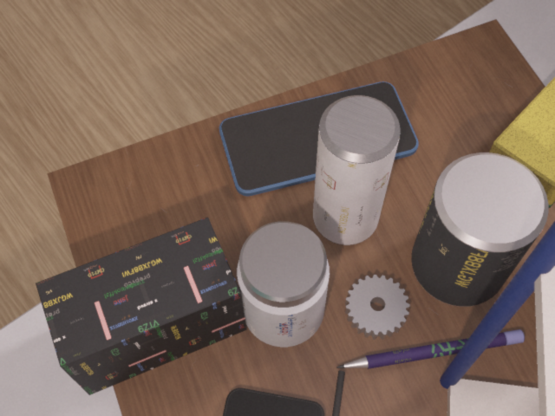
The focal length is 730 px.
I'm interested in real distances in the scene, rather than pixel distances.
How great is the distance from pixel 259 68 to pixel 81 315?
127.6 centimetres

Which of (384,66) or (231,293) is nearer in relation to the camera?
(231,293)

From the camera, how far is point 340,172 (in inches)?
18.95

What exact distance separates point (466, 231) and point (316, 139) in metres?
0.19

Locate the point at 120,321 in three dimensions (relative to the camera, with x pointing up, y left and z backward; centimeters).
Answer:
(-7.3, 10.1, -47.2)

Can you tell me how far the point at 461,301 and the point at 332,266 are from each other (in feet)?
0.33

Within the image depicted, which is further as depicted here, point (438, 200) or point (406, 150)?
point (406, 150)

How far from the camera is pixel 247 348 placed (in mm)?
543

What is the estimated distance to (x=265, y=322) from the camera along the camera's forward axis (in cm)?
49.6

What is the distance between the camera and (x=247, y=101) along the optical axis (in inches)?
64.59

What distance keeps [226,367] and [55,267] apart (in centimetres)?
100.8

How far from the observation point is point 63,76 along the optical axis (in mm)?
1679

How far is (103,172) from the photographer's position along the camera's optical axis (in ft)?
2.02

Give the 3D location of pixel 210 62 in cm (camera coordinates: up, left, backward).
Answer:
(33.8, 15.6, -169.3)

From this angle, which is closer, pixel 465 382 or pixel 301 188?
pixel 465 382

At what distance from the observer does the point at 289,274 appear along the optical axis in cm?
46.6

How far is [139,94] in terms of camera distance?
1.65m
